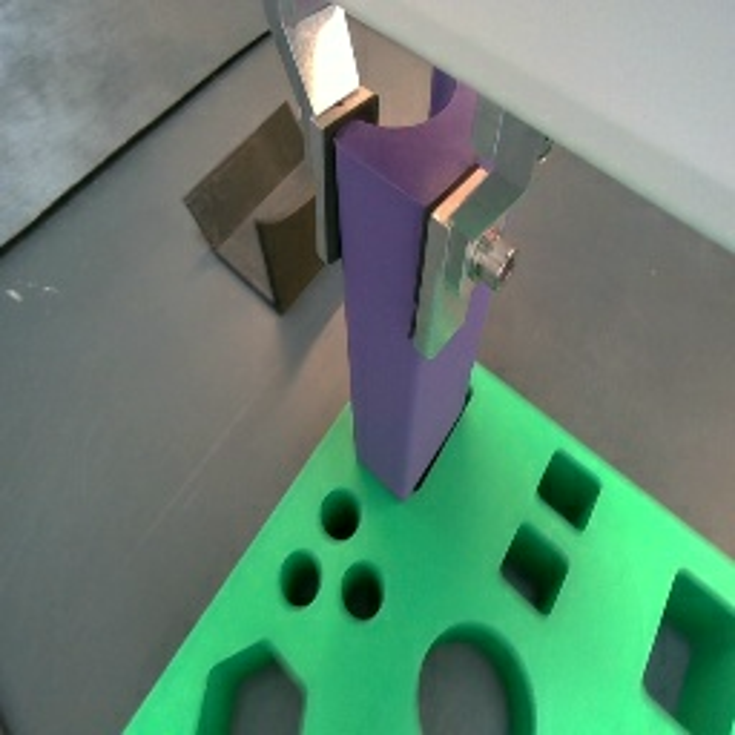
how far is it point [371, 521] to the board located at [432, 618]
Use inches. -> My estimate is 1.8 inches.
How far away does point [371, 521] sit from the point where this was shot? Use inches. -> 9.4 inches.
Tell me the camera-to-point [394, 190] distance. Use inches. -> Estimated at 4.7 inches.
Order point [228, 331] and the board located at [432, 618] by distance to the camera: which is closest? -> The nearer one is the board located at [432, 618].
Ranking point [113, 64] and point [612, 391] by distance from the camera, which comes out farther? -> Looks like point [113, 64].
